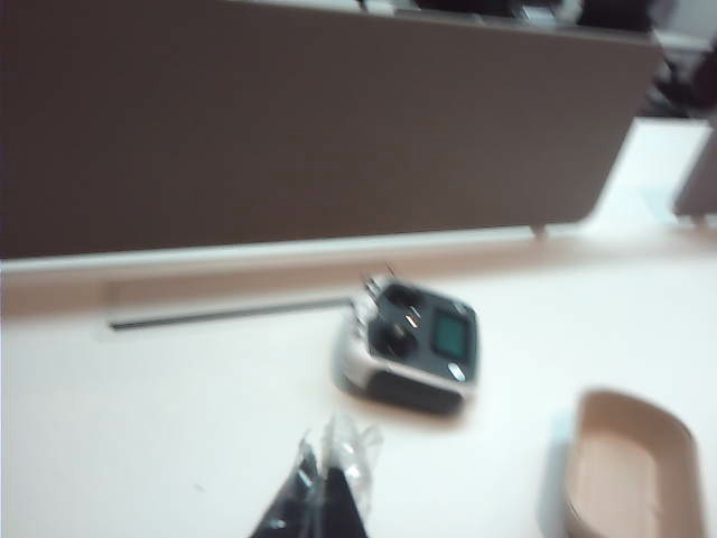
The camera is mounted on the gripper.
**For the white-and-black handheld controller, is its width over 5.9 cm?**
yep

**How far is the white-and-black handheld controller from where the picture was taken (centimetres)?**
53.5 cm

